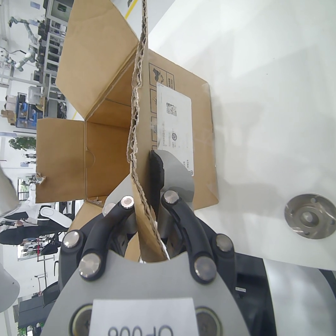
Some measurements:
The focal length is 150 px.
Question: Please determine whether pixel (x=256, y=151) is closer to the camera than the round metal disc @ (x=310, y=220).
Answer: No

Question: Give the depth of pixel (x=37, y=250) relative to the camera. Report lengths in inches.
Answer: 159.3 inches

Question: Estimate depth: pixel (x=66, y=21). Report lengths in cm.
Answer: 243.3 centimeters

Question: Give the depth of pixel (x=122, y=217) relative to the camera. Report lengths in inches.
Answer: 3.1 inches

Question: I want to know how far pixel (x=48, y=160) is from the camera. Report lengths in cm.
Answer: 34.8 centimeters

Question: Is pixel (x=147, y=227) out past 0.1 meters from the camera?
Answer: No

